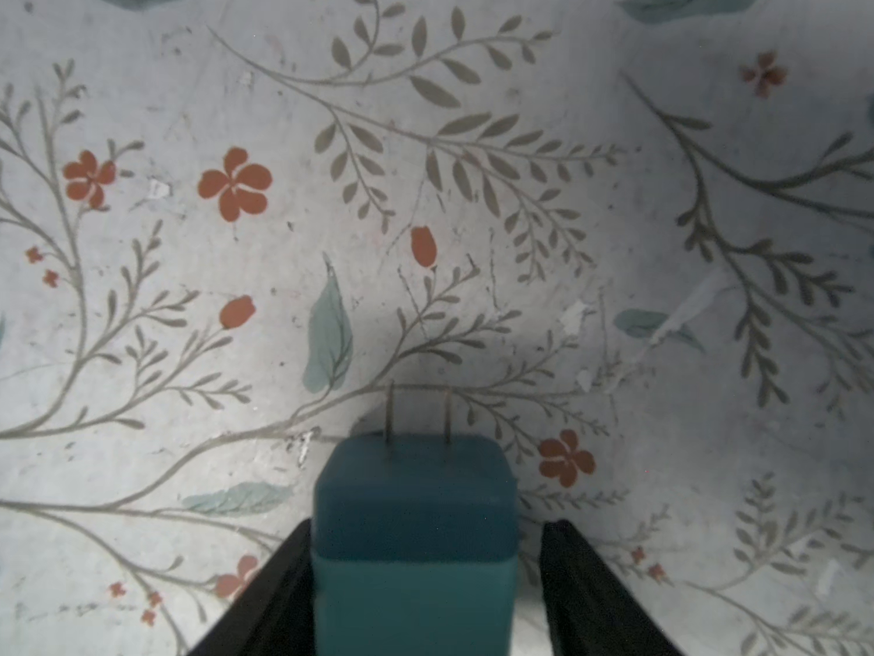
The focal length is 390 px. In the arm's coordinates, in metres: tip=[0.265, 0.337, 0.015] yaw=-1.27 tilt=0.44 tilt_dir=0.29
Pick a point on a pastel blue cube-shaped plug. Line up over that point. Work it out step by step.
Pastel blue cube-shaped plug: at (377, 564)
Where the gripper would land: (445, 541)
Gap right in the picture ≈ -0.013 m
Gap up in the picture ≈ 0.010 m, ignoring height (the point only appears below the landing spot because of the viewpoint)
Picture right, in the arm's axes = (cos(yaw), sin(yaw)) = (cos(-1.27), sin(-1.27)) = (0.296, -0.955)
Picture up, in the arm's axes = (-sin(yaw), cos(yaw)) = (0.955, 0.296)
Move = gap right × picture right + gap up × picture up = -0.013 × (0.296, -0.955) + 0.010 × (0.955, 0.296) = (0.006, 0.015) m
Target = tip + move = (0.265, 0.337) + (0.006, 0.015) = (0.271, 0.352) m
Distance to move = √(0.006² + 0.015²) = 0.016 m
Lined up to begin with (within 0.02 m)? 0.016 < 0.02, so yes
